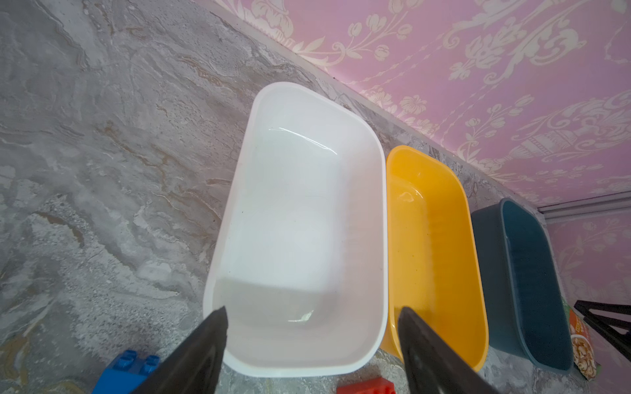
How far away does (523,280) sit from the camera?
0.431 meters

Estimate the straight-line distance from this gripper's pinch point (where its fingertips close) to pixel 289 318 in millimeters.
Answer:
153

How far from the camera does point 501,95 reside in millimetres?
372

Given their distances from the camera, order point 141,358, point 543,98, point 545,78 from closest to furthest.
point 141,358
point 545,78
point 543,98

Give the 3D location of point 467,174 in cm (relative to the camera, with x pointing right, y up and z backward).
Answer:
(34.2, 3.9, -48.9)

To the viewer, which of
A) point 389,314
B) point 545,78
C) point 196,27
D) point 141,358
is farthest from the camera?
point 545,78

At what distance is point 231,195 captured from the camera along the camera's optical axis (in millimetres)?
172

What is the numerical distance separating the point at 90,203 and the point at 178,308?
11.0cm

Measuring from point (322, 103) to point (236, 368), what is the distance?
0.239 meters

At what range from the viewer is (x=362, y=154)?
287mm

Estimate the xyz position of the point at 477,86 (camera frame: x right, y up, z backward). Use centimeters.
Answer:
(27.4, 16.5, -36.7)

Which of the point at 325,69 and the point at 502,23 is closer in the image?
the point at 502,23

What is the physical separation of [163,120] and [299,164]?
0.499 feet

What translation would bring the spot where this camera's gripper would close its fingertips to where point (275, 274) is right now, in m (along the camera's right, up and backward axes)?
(-0.038, -0.029, -0.140)

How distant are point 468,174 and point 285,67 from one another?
17.27 inches

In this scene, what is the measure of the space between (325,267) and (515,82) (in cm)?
40.3

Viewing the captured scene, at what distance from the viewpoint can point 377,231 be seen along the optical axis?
0.241m

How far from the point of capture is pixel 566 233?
625 millimetres

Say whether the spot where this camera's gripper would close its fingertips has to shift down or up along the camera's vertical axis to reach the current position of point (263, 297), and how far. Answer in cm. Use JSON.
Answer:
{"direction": "down", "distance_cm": 4.7}

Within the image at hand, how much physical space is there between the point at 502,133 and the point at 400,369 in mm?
448

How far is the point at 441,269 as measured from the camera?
1.085 ft

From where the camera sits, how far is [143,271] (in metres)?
0.186

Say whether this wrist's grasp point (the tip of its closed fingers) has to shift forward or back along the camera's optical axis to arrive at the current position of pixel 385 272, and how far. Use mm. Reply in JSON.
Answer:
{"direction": "forward", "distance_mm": 125}

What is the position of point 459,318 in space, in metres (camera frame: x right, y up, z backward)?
(0.194, -0.156, -0.293)

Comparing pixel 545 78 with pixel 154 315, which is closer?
pixel 154 315

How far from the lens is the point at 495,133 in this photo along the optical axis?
44.5cm

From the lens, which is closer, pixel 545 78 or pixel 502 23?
pixel 502 23
